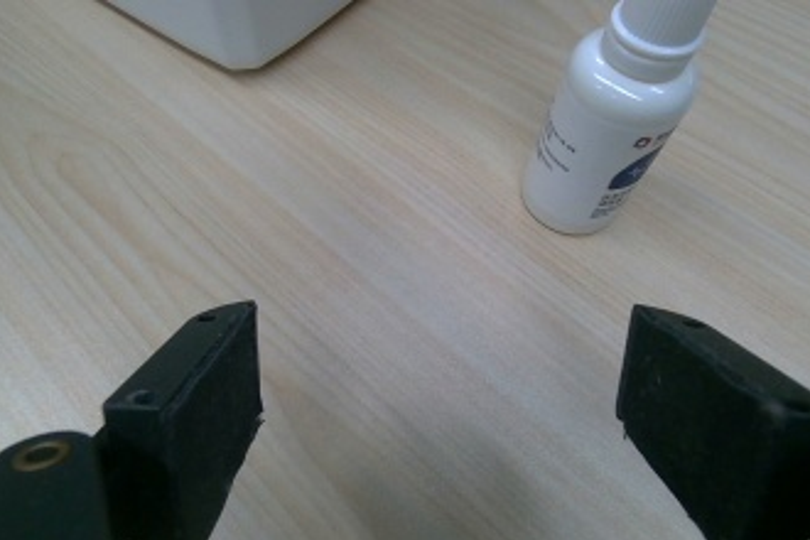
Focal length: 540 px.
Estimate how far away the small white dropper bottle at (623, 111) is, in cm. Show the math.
True size ≈ 2.8 cm
Edges: (561, 86), (673, 131)
Size in the image = √((673 − 561)² + (131 − 86)²) = 121 px
Distance = focal length × true size ÷ size in the image = 540 × 2.8 ÷ 121 = 12.5 cm
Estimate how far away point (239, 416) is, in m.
0.086
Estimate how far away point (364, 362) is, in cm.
14.3
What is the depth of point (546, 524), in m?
0.126
